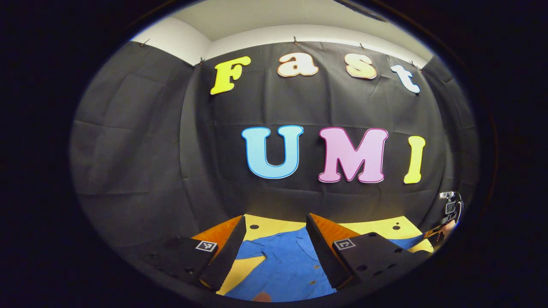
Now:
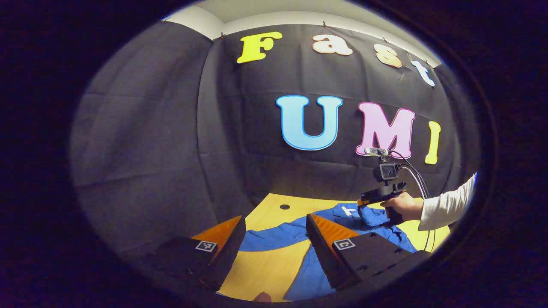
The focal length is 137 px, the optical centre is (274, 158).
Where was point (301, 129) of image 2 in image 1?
[264, 159]
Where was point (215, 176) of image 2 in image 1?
[196, 197]
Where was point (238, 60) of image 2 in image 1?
[211, 92]
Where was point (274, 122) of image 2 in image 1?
[241, 153]
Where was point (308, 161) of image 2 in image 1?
[274, 188]
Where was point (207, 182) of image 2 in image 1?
[190, 202]
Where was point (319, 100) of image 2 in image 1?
[280, 130]
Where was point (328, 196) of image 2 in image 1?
[295, 219]
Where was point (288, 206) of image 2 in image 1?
[258, 226]
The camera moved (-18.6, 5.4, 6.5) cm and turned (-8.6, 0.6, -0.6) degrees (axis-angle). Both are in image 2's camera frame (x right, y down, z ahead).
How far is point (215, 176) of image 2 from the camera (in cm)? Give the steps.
Match in image 1: (196, 197)
Lens distortion: too large to triangulate
Depth by eye ≈ 72.8 cm
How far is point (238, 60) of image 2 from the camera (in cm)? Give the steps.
Match in image 1: (211, 92)
Lens distortion: too large to triangulate
Depth by eye ≈ 55.3 cm
